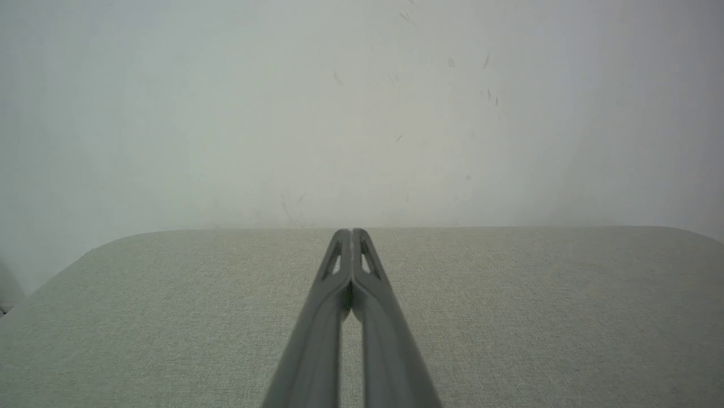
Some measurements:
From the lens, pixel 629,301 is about twenty-eight centimetres away.
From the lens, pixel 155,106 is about forty-seven centimetres away.
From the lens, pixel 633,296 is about twenty-nine centimetres away.
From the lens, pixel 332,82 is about forty-seven centimetres away.
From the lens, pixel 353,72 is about forty-six centimetres away.
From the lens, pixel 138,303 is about twenty-nine centimetres away.
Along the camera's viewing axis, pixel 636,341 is twenty-four centimetres out.
